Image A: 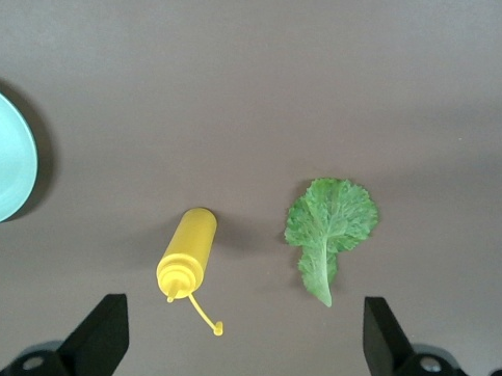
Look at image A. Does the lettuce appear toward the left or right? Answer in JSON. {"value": "right"}
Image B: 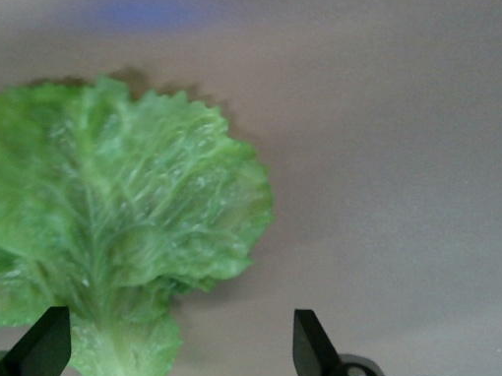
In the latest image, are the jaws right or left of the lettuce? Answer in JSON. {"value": "right"}
